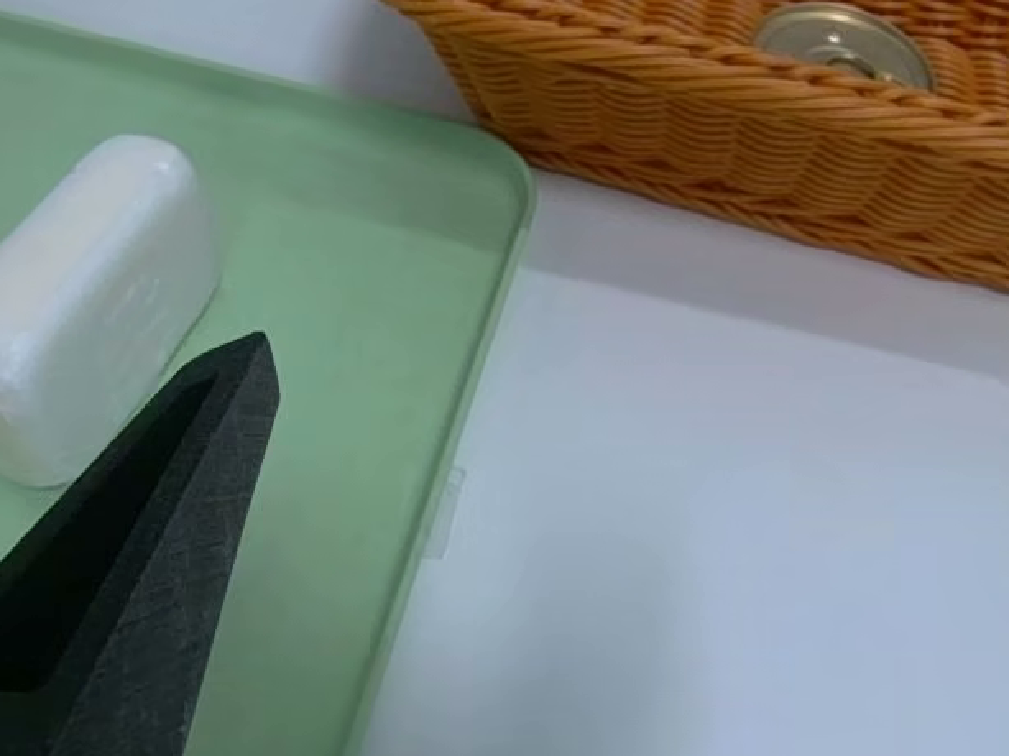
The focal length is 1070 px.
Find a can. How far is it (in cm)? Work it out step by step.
Position in the image: (830, 33)
Edges: (764, 17), (925, 59)
Size in pixels = √((925 − 764)² + (59 − 17)²) = 166 px
Actual size ≈ 5.9 cm
Distance from the camera = focal length × actual size / size in pixels = 1070 × 5.9 / 166 = 38.0 cm
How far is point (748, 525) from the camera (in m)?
0.316
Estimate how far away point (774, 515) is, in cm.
31.9
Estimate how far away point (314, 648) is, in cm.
27.6
